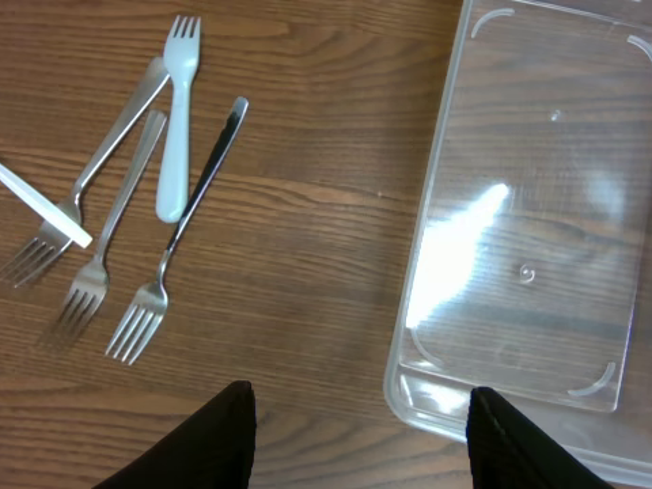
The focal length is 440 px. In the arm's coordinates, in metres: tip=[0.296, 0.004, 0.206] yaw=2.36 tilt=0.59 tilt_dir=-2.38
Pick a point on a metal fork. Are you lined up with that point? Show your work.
Metal fork: at (88, 287)
Where the gripper would land: (355, 334)
Gap right in the image ~ -0.188 m
Gap up in the image ~ 0.030 m
Image right, in the arm's axes = (cos(yaw), sin(yaw)) = (cos(2.36), sin(2.36)) = (-0.710, 0.704)
Image up, in the arm's axes = (-sin(yaw), cos(yaw)) = (-0.704, -0.710)
Move = gap right * image right + gap up * image up = -0.188 * (-0.710, 0.704) + 0.030 * (-0.704, -0.710) = (0.112, -0.154) m
New position = tip + move = (0.296, 0.004) + (0.112, -0.154) = (0.408, -0.150) m
Length of the move = sqrt(0.112**2 + (-0.154)**2) = 0.190 m
Lined up (within 0.02 m)? 0.190 >= 0.02, so no
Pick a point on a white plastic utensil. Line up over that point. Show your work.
White plastic utensil: at (182, 40)
Where the gripper would land: (355, 334)
Gap right in the image ~ -0.131 m
Gap up in the image ~ 0.212 m
Image right, in the arm's axes = (cos(yaw), sin(yaw)) = (cos(2.36), sin(2.36)) = (-0.710, 0.704)
Image up, in the arm's axes = (-sin(yaw), cos(yaw)) = (-0.704, -0.710)
Move = gap right * image right + gap up * image up = -0.131 * (-0.710, 0.704) + 0.212 * (-0.704, -0.710) = (-0.056, -0.243) m
New position = tip + move = (0.296, 0.004) + (-0.056, -0.243) = (0.240, -0.239) m
Length of the move = sqrt((-0.056)**2 + (-0.243)**2) = 0.249 m
Lined up to begin with (within 0.02 m)? 0.249 >= 0.02, so no
